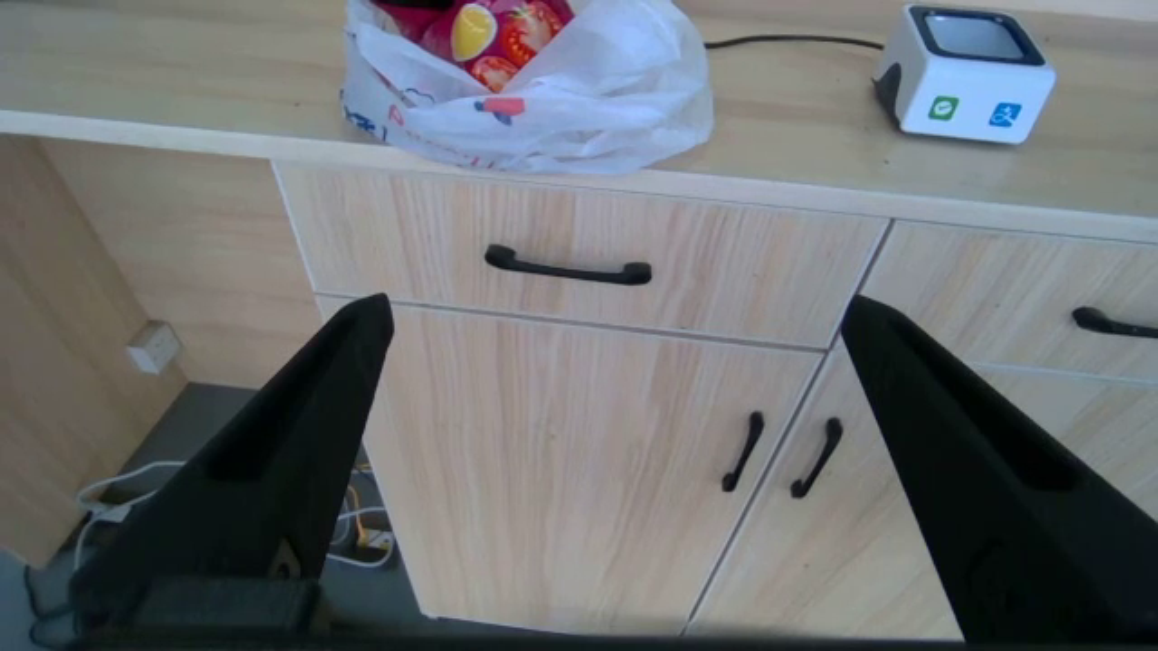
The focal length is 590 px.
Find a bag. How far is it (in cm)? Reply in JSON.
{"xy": [601, 109], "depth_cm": 36.2}
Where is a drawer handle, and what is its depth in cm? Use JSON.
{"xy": [634, 277], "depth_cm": 45.8}
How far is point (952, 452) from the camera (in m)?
0.091
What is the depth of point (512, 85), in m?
0.351
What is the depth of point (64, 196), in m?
1.011
